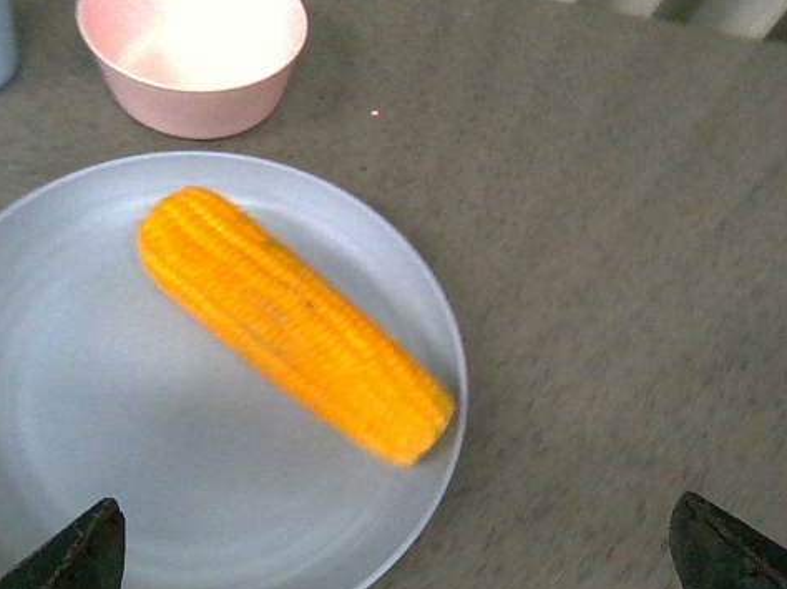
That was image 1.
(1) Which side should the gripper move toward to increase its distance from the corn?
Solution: right
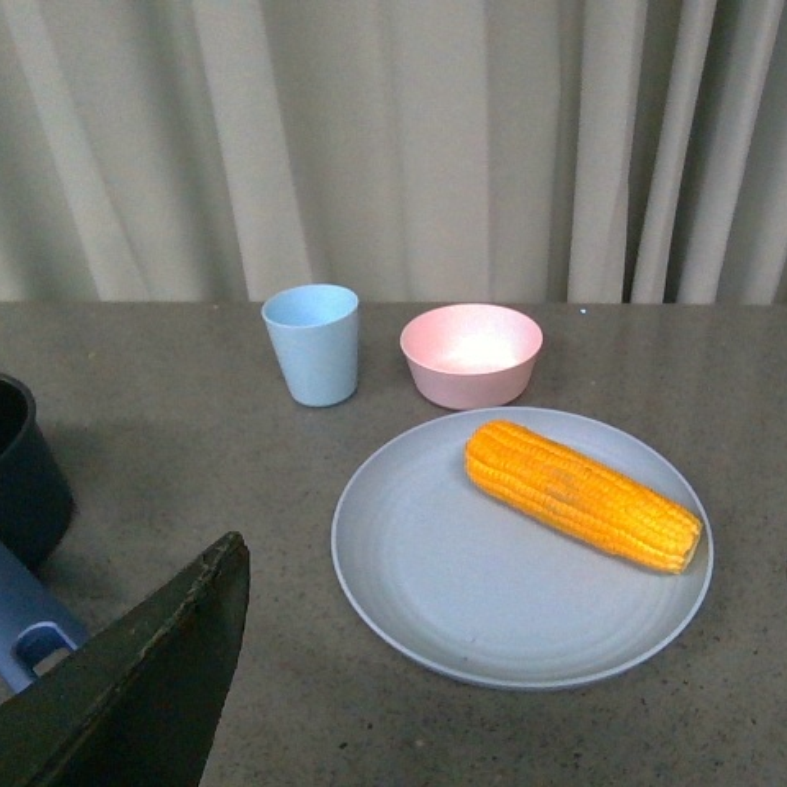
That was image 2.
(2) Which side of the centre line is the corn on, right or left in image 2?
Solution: right
